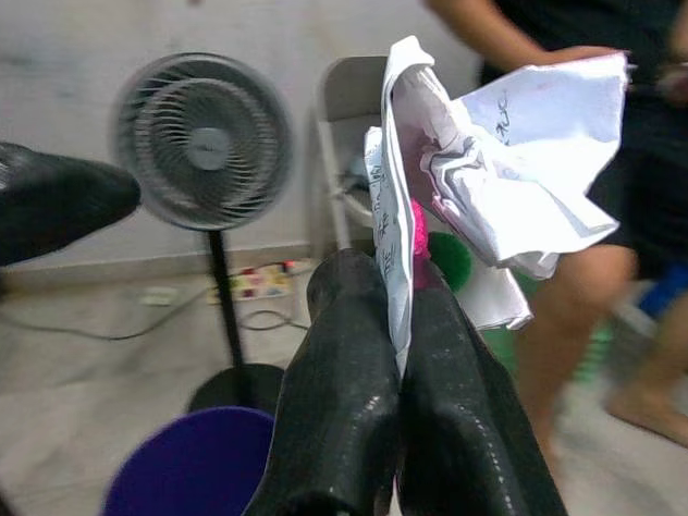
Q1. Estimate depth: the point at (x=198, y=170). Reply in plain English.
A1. Somewhere near 68.4 cm.

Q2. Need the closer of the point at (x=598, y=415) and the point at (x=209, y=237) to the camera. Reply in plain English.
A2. Closer: the point at (x=209, y=237)

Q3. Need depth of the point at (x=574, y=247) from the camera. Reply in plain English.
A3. It's about 9.0 cm away.

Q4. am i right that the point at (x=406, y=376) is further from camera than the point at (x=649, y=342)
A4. no

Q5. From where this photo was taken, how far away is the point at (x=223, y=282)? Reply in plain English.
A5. Looks like 87.7 cm.

